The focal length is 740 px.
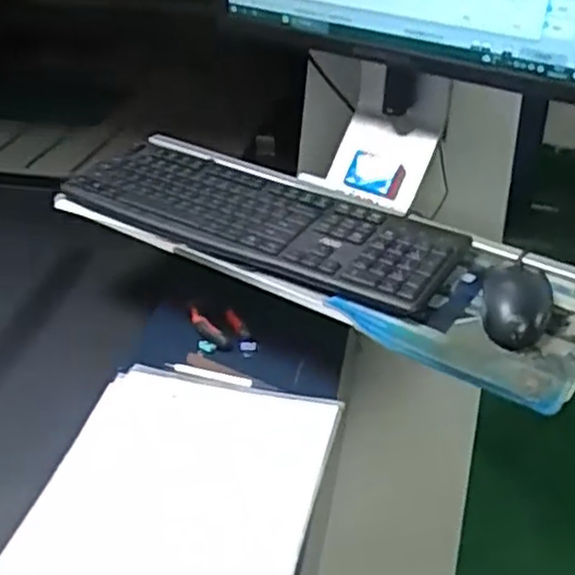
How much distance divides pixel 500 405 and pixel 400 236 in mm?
1339

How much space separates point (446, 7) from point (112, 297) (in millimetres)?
524

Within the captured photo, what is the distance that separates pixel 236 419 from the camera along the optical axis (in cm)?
73.4

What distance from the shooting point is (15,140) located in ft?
4.368

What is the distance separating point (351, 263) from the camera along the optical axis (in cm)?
72.0

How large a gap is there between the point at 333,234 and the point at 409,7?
0.233 m

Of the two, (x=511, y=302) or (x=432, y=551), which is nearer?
(x=511, y=302)

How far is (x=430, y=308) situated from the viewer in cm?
68.0

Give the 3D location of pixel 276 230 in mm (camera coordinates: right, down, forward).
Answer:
(-11, -58, 766)

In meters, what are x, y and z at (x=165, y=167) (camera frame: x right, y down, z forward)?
(-0.142, -0.139, 0.872)

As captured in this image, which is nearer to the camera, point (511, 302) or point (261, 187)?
point (511, 302)

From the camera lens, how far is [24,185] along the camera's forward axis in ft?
3.813

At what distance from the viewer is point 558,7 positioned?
65.8cm

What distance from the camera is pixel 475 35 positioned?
71.5cm

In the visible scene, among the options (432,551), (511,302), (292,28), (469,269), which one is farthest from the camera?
(432,551)

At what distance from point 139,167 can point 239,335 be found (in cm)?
23.9

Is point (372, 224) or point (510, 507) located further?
point (510, 507)

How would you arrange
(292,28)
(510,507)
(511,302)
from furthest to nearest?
1. (510,507)
2. (292,28)
3. (511,302)

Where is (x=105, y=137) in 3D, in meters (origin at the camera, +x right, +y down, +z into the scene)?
(-0.305, -0.251, 1.253)

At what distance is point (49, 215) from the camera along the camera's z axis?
3.614 ft

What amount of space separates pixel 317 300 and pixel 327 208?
13.5 cm

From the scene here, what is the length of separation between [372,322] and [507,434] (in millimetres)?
1420

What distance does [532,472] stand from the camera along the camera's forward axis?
187.9 cm
